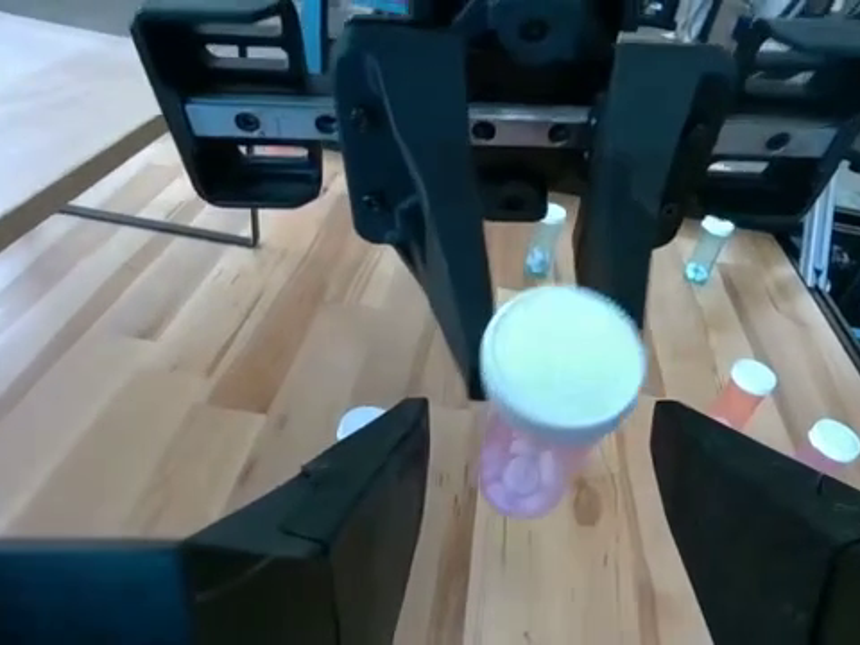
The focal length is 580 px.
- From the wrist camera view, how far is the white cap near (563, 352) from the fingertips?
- 28 mm
